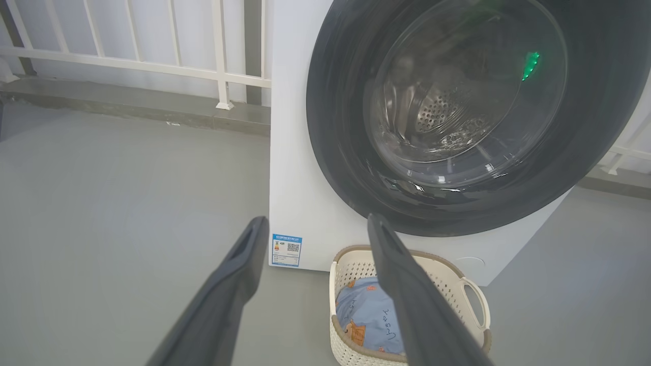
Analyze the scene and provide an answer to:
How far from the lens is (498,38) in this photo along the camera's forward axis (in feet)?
1.148

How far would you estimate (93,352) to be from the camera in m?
0.410

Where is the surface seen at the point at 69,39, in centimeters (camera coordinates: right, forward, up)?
(-107.0, 98.7, 58.0)

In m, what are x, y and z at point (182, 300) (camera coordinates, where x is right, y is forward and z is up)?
(-0.295, 0.514, -0.255)

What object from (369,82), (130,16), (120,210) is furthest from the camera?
(130,16)

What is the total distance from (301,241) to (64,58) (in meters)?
1.319

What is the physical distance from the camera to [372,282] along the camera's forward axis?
0.561m

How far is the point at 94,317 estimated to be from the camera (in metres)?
0.454

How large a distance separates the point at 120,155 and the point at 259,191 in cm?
53.4

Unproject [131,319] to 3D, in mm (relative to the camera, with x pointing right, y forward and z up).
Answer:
(-370, 467, -273)

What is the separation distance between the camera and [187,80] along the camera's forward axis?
1.191 m

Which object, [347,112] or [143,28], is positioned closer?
[347,112]

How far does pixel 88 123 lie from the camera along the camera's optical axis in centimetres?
103.5

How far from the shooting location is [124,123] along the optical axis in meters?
1.093

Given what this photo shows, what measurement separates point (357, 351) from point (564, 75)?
1.669 ft

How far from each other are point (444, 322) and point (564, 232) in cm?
125.5

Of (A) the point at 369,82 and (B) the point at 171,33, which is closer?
(A) the point at 369,82

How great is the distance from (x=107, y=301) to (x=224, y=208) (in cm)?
33.8

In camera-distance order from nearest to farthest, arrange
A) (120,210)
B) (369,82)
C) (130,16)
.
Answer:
(369,82), (120,210), (130,16)

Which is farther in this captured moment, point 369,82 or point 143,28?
point 143,28

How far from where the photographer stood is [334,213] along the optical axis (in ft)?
1.630

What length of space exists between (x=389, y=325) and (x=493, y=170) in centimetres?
34.2

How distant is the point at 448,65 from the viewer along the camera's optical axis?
15.18 inches
